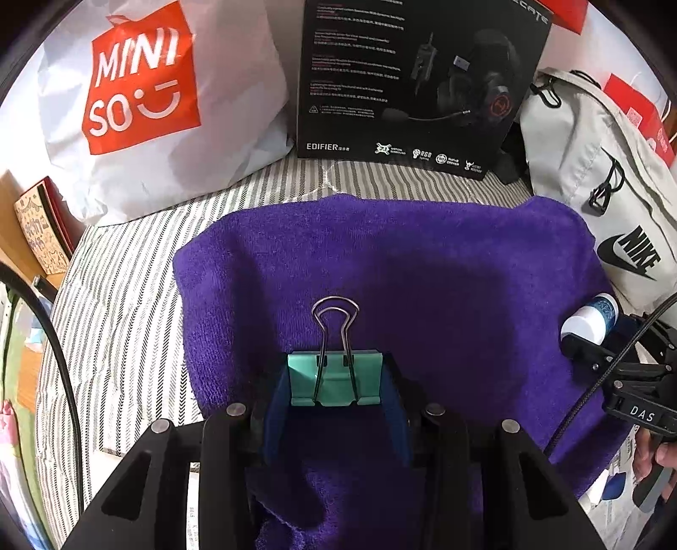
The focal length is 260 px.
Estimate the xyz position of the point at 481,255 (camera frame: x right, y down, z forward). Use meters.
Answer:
(0.111, -0.029, 0.173)

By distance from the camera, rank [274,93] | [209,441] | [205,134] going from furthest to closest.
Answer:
[274,93] → [205,134] → [209,441]

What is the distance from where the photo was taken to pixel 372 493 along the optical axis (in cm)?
9.8

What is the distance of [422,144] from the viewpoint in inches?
8.32

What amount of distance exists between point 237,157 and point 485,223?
0.637 feet

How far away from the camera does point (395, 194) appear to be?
0.212 meters

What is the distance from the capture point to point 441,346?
138 millimetres

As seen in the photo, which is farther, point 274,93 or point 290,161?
point 290,161

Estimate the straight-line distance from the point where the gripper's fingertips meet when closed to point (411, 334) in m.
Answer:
0.046

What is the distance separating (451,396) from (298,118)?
23.6cm

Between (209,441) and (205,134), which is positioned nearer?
(209,441)

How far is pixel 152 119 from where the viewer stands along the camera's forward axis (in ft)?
0.310

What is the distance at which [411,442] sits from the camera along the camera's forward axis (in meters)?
0.061

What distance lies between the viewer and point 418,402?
7.7cm

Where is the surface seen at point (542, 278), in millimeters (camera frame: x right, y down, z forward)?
(183, -14, 174)

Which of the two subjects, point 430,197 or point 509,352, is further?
point 430,197

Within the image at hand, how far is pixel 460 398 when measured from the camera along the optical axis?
0.123 m

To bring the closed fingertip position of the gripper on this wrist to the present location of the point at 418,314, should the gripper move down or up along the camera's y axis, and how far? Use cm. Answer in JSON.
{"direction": "up", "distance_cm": 2.3}

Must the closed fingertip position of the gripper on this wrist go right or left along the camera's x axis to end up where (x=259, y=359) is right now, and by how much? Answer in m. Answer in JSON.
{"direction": "left", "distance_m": 0.035}

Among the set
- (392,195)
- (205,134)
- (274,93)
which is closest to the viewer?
(205,134)

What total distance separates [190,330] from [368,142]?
214 millimetres

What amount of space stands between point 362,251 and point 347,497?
13.6 centimetres

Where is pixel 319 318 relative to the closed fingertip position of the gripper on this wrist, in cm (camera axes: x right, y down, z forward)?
(-0.8, -2.2, 0.8)

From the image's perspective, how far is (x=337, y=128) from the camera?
19.7cm

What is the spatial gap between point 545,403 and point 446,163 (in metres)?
0.239

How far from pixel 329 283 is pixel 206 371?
8.4 centimetres

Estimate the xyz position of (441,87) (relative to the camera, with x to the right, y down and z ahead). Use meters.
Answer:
(0.091, -0.176, 0.155)
